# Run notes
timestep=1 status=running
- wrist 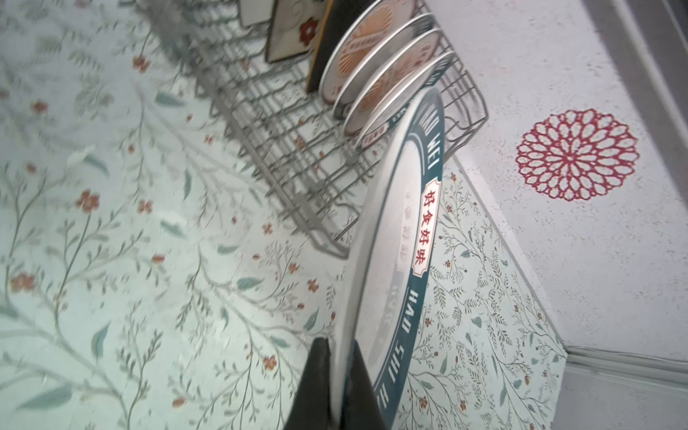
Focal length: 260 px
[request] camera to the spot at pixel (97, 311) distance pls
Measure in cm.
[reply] About 23.7 centimetres.
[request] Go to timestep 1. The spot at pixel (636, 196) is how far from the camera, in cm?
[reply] 47.0 centimetres from the camera.
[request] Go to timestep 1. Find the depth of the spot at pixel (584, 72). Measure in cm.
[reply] About 43.1 centimetres.
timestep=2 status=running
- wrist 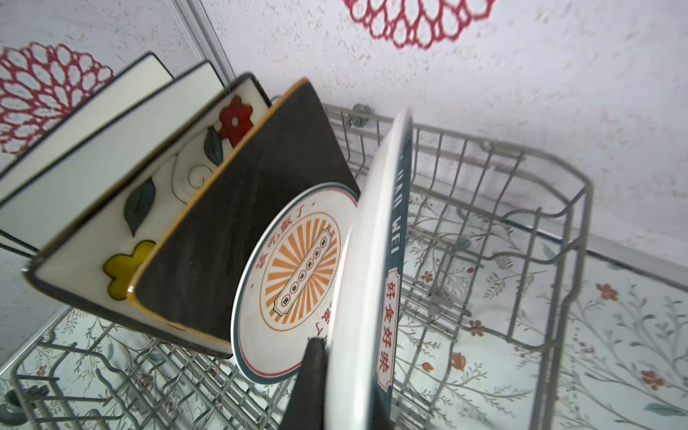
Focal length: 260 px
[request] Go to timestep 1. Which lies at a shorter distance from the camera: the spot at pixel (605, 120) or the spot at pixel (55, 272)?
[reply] The spot at pixel (55, 272) is closer.
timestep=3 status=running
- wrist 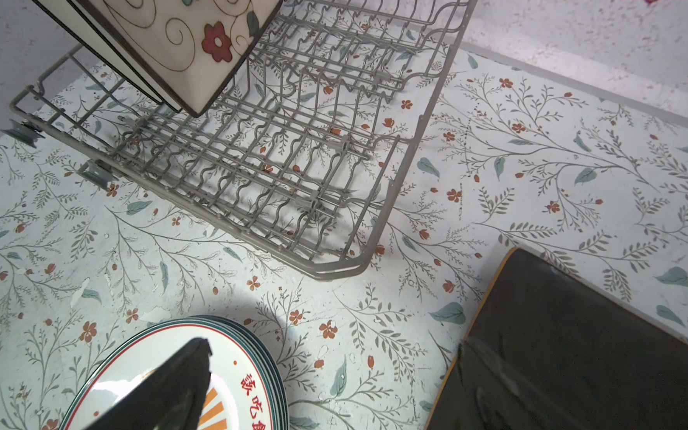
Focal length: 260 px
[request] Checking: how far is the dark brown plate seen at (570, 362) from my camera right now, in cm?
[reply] Maybe 23.4 centimetres.
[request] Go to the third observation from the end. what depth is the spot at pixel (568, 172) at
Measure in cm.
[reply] 51.6 centimetres or so.
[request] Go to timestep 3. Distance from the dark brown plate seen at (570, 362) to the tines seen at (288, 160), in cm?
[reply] It comes to 33.7 centimetres.
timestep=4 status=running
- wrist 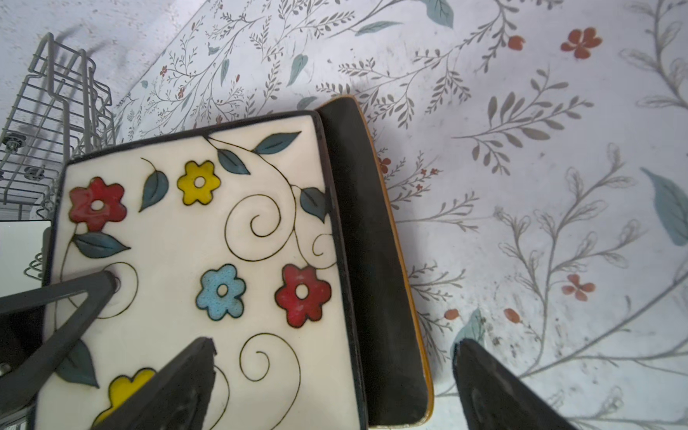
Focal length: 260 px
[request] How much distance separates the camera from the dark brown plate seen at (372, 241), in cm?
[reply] 17.2 centimetres from the camera.
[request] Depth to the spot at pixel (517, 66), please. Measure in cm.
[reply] I'd say 16.0 centimetres.
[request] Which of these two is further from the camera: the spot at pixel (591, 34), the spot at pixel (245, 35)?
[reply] The spot at pixel (245, 35), it's more distant.
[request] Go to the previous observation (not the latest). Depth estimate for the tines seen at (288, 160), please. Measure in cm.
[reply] It's 33.1 centimetres away.
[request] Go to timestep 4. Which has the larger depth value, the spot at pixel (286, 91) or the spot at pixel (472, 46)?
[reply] The spot at pixel (286, 91).
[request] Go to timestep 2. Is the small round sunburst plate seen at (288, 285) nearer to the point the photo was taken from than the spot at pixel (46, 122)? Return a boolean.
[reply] true
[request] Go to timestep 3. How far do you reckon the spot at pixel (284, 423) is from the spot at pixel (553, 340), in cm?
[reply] I'd say 24.0 centimetres.
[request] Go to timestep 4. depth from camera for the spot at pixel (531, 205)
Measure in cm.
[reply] That's 14.9 centimetres.
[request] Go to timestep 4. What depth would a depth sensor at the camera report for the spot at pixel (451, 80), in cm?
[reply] Around 17.7 centimetres.
